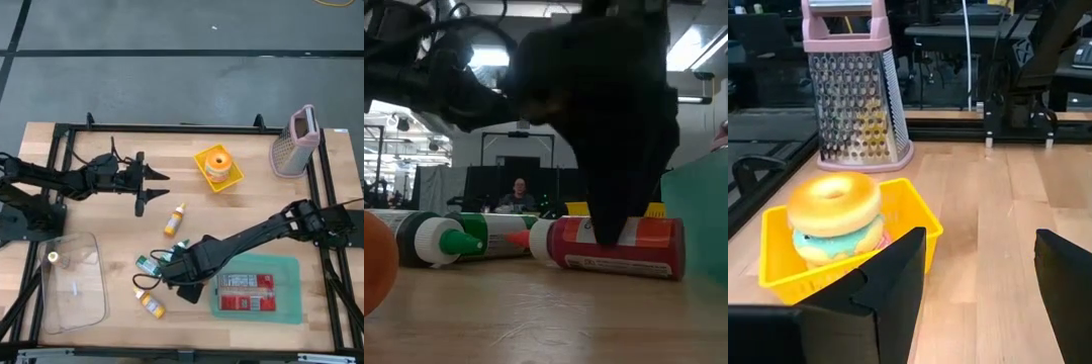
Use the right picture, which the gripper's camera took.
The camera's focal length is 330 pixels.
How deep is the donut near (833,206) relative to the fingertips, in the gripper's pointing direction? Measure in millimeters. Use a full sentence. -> Counting only the direction the gripper points, the donut near (833,206) is ahead of the jaw tips by 154 mm.
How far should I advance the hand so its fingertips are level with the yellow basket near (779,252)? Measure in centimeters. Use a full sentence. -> The approach depth from the fingertips to the yellow basket near (779,252) is about 17 cm.
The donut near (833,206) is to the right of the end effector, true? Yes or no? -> No
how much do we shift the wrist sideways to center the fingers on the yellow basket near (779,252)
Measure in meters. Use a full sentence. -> The lateral offset of the yellow basket near (779,252) from the gripper fingertips is 0.17 m left.
